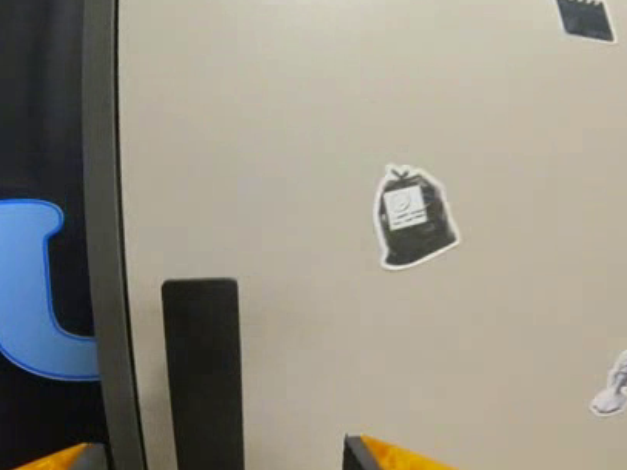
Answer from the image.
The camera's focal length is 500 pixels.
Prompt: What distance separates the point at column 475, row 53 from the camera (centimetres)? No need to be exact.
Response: 24

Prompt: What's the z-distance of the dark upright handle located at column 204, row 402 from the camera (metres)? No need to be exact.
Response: 0.22

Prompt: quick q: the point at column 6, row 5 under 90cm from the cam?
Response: Yes.

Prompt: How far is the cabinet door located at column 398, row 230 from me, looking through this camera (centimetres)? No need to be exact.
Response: 23

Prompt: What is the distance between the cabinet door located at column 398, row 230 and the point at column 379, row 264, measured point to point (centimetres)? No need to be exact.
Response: 2

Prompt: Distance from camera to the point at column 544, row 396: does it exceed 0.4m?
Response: No.

